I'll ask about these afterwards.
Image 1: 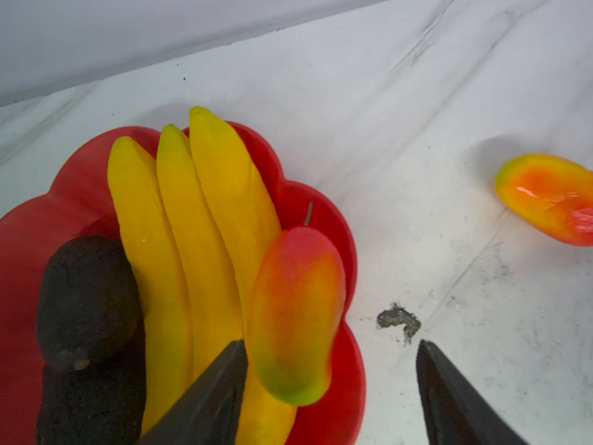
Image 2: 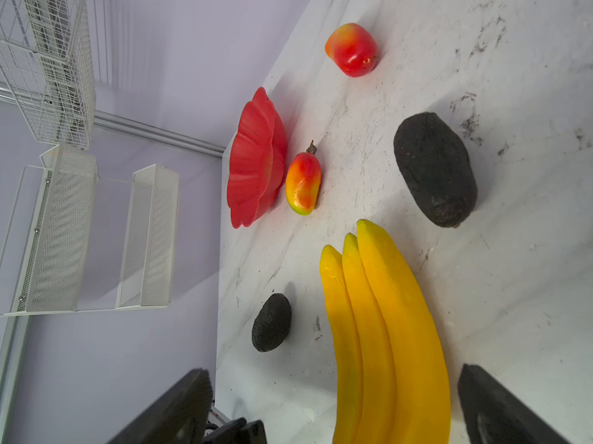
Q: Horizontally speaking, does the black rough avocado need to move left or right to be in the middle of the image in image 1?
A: right
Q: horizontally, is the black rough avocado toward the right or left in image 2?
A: right
